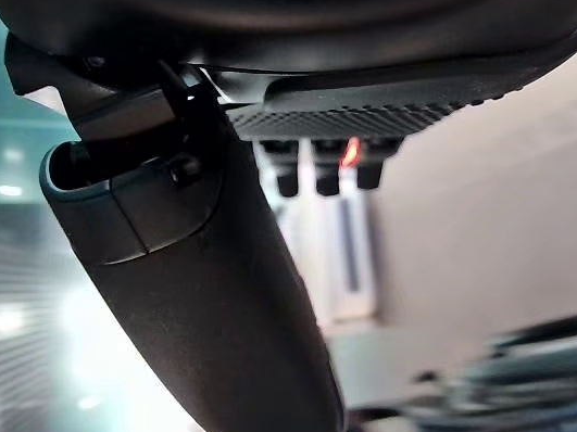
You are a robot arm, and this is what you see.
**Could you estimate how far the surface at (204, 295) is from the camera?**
62 millimeters

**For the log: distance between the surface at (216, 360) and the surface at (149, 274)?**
23 millimeters

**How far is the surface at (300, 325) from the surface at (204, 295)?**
22 millimeters

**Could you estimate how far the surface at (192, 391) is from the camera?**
69 millimeters

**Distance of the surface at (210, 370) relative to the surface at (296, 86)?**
60 millimeters

